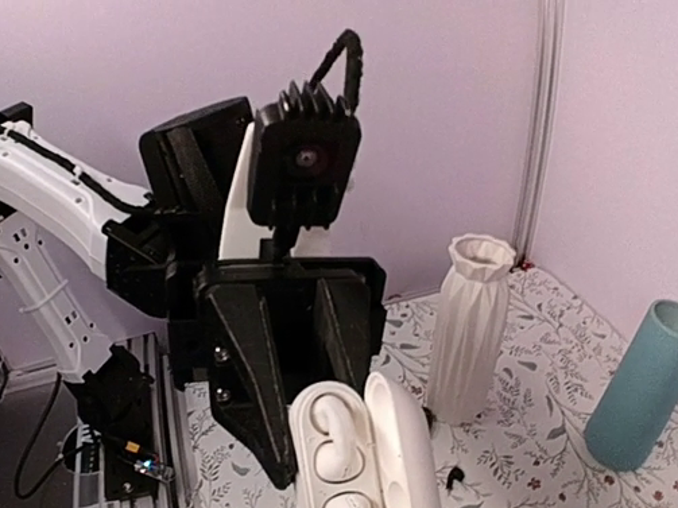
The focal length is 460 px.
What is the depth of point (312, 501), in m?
0.127
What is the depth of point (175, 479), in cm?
52.6
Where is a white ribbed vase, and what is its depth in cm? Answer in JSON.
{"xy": [475, 293], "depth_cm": 45.0}
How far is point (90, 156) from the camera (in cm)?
54.2
